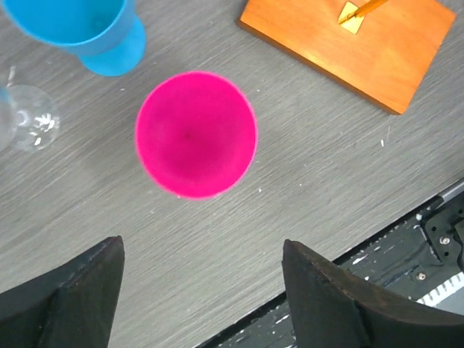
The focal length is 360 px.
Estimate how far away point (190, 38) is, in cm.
38.4
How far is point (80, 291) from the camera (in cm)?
9.8
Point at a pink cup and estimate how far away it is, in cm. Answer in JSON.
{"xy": [196, 121], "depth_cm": 33.8}
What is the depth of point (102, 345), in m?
0.119
